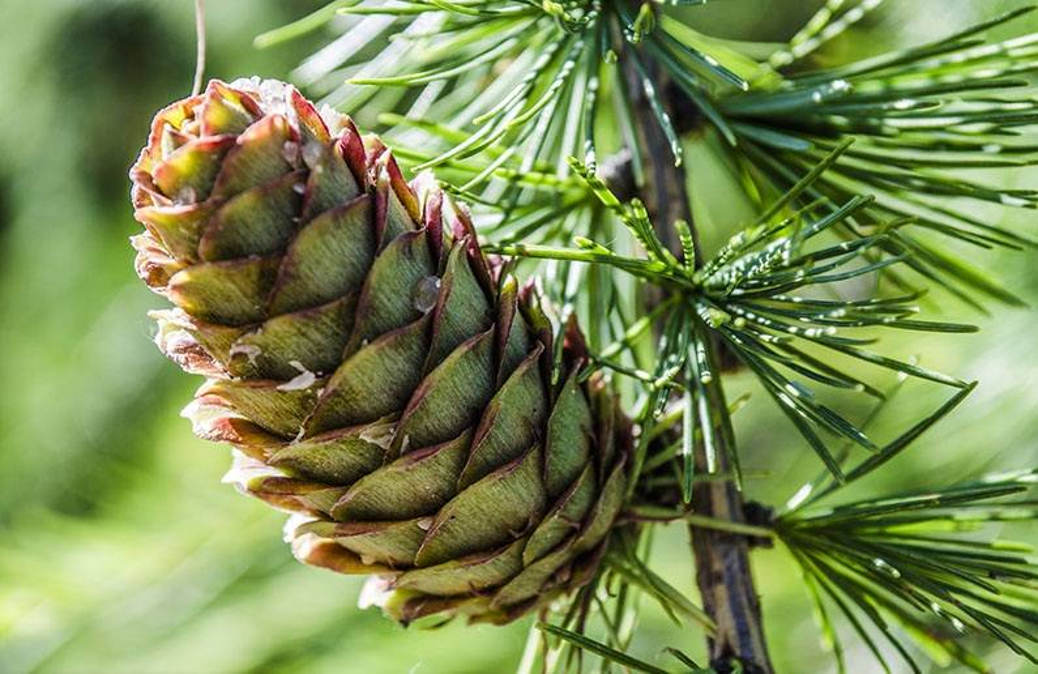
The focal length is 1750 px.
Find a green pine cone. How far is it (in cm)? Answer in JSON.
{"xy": [370, 362], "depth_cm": 10.1}
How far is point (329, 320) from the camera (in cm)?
10.1
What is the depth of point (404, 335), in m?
0.102
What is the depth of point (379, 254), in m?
0.101
